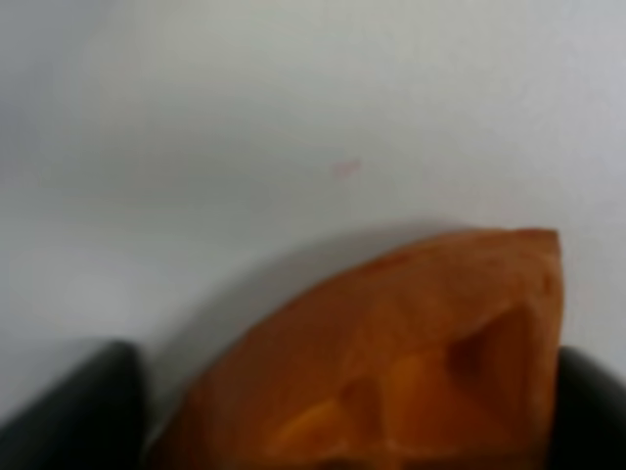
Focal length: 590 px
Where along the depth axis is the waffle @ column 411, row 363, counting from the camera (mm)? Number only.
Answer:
84
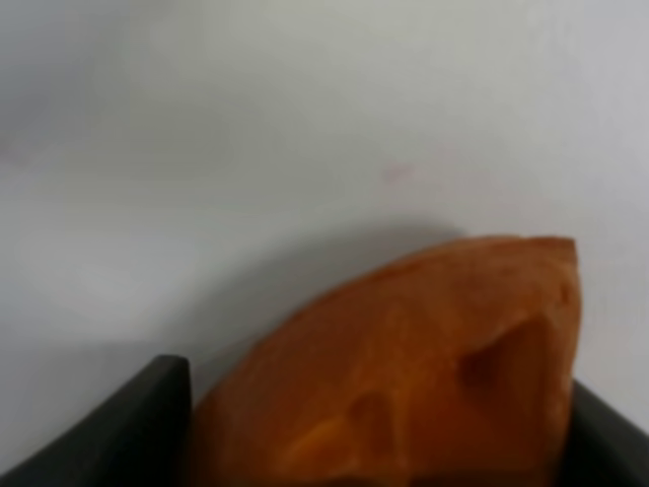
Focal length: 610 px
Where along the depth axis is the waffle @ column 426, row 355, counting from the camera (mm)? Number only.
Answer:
80
